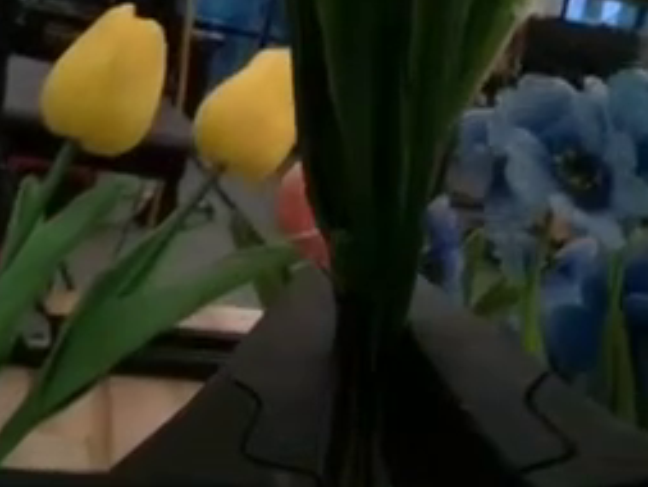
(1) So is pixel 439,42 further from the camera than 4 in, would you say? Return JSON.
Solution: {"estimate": false}
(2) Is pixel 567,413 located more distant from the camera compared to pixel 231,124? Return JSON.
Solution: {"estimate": false}
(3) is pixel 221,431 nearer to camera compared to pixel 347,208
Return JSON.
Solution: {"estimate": true}
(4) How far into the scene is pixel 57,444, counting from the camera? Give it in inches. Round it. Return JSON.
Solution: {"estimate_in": 23}
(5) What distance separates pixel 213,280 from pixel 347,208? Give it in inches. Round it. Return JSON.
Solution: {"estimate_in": 7}
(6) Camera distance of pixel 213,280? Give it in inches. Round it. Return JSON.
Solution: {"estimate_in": 10}
